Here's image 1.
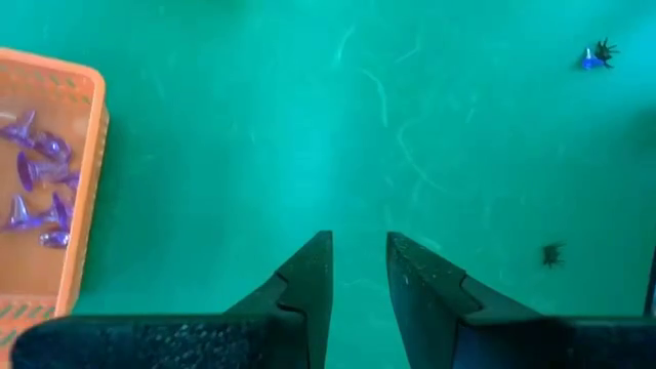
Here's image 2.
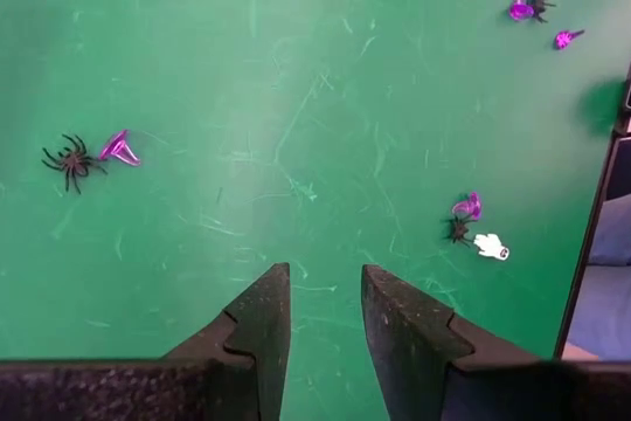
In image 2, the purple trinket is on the right.
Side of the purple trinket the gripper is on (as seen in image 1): right
